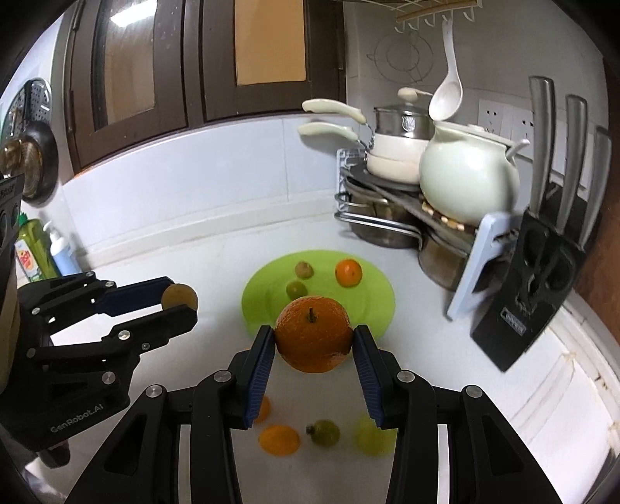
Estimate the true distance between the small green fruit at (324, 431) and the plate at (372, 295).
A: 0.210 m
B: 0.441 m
A: 0.210 m
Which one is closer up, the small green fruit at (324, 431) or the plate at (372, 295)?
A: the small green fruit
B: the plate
A: the small green fruit
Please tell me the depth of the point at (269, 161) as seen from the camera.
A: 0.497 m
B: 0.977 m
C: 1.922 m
A: 0.497 m
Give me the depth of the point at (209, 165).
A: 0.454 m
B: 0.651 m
A: 0.454 m
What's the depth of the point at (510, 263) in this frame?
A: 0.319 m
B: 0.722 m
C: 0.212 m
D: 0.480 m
C: 0.212 m
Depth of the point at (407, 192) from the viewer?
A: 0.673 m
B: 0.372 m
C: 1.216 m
B: 0.372 m
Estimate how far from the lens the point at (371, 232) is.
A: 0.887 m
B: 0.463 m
B: 0.463 m
